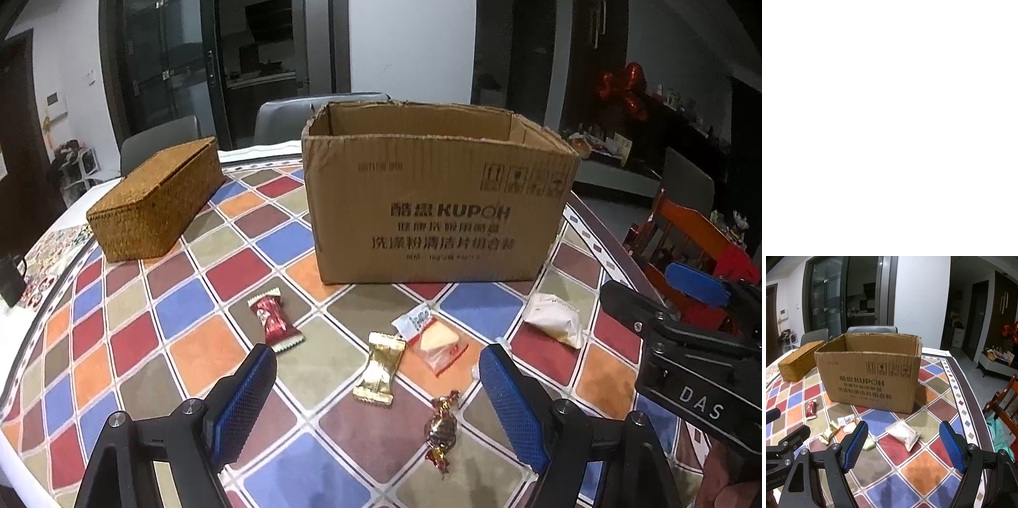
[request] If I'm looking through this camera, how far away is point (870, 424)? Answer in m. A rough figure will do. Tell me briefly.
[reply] Maybe 0.25 m.
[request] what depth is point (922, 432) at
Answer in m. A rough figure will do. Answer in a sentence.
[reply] It's 0.23 m away.
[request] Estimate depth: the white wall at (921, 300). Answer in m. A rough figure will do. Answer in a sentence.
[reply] The camera is 1.09 m from the white wall at (921, 300).
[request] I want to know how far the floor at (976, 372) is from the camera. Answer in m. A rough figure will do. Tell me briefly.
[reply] 1.91 m or so.
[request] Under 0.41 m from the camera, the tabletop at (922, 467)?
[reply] Yes.
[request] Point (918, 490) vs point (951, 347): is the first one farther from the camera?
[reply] No.
